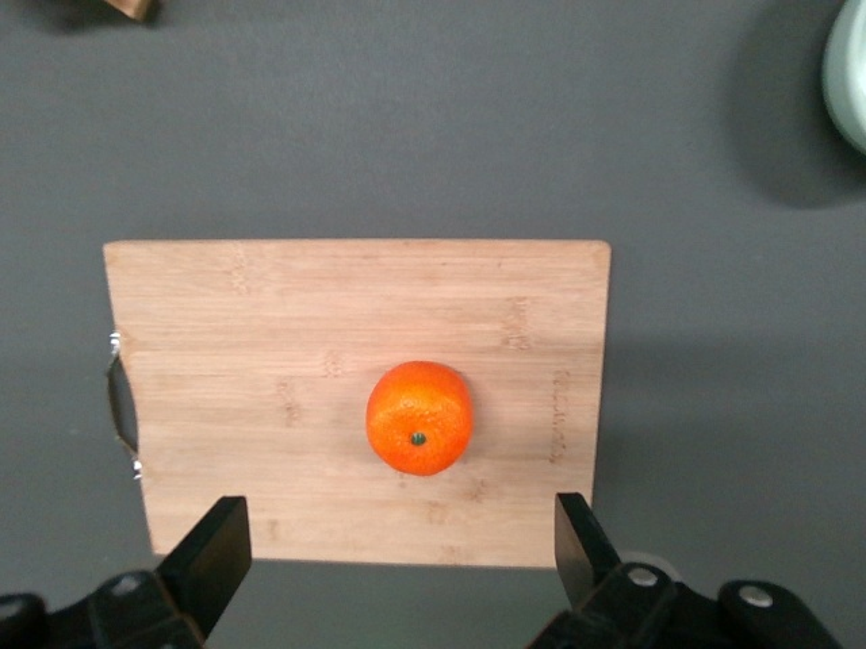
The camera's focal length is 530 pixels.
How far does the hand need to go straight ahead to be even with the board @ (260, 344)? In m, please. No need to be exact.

0.20 m or so.

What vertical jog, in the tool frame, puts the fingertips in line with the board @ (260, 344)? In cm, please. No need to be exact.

Shift 4 cm up.

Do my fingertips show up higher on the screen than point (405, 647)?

Yes.

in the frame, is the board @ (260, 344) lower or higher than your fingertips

The board @ (260, 344) is higher in the frame.

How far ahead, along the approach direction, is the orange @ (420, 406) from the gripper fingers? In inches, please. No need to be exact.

It's 6 in.

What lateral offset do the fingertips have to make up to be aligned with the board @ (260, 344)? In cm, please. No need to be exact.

Should be 11 cm left.

